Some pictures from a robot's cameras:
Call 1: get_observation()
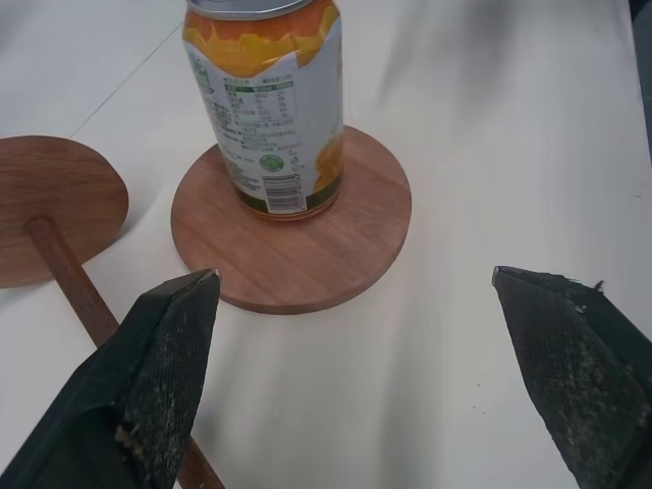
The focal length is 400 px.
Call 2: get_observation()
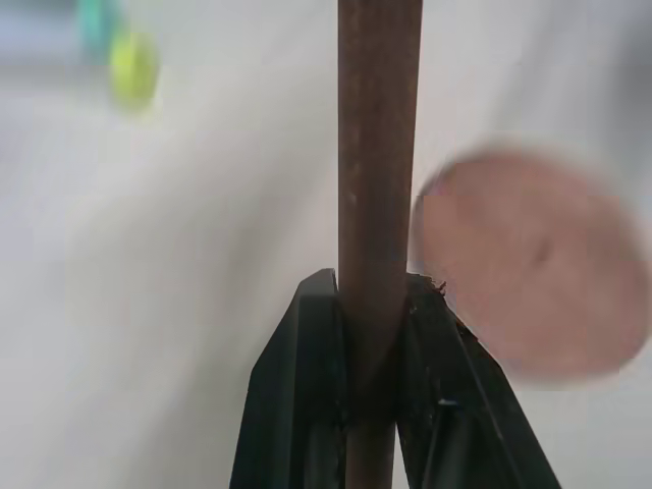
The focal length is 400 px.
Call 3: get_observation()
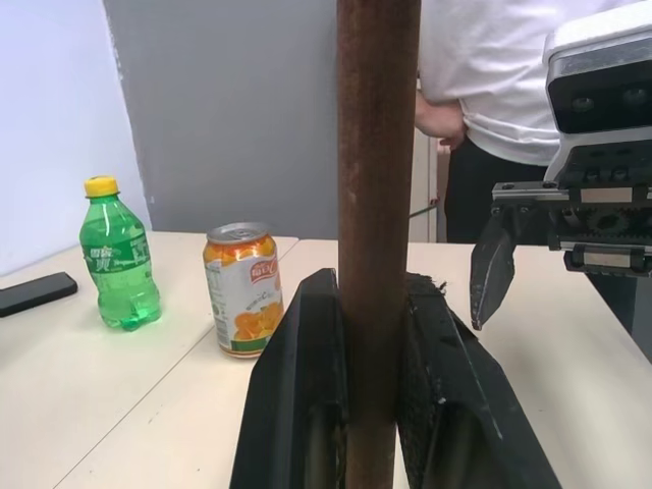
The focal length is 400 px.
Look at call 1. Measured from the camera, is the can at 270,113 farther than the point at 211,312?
Yes.
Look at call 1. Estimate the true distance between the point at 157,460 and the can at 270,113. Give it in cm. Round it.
Around 12 cm.
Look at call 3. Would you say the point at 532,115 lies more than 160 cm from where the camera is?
No.
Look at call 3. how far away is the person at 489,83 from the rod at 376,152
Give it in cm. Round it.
Around 73 cm.
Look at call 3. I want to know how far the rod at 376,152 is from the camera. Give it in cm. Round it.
Around 7 cm.
